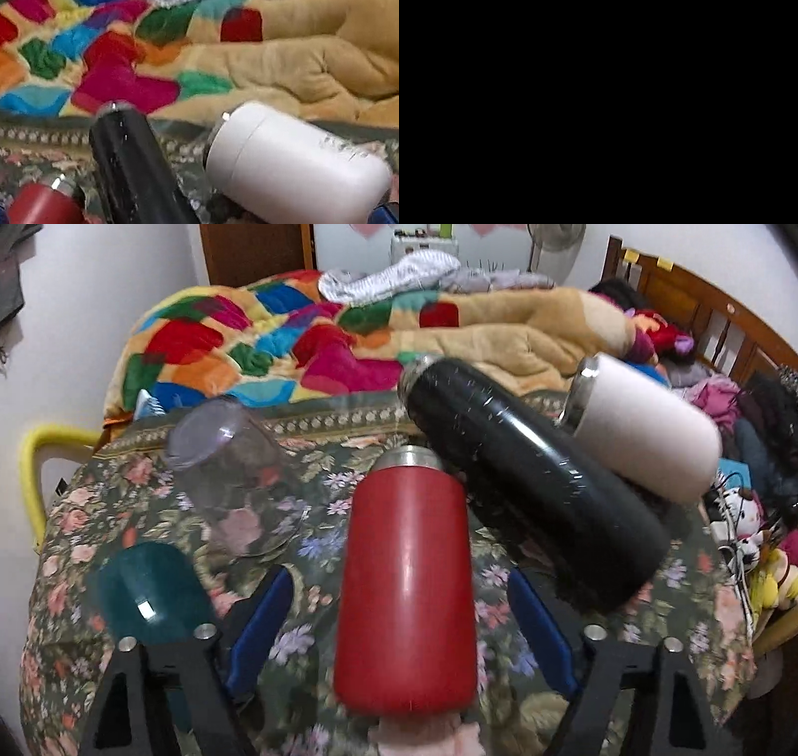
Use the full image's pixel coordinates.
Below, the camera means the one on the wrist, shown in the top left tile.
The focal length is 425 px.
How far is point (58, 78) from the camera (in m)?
0.775
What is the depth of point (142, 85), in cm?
68.1
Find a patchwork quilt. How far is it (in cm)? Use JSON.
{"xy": [197, 53], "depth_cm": 73.8}
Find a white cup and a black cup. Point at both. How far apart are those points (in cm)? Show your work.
White cup: at (297, 176), depth ~ 28.0 cm
Black cup: at (153, 218), depth ~ 27.9 cm
Offset in the image plane ~ 10.3 cm
Depth offset = 28.0 - 27.9 = 0.1 cm
Straight-line distance = sqrt(offset in the image plane**2 + depth offset**2) = sqrt(10.3**2 + 0.1**2) = 10.3 cm
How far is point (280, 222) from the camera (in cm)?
29.5
